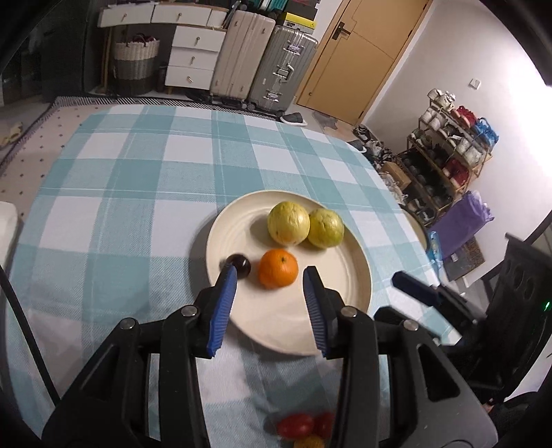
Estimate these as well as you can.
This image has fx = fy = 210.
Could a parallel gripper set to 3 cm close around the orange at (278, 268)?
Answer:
no
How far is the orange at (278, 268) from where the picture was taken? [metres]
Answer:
0.241
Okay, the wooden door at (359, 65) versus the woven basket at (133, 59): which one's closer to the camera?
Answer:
woven basket
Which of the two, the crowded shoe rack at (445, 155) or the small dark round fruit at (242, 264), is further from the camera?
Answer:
crowded shoe rack
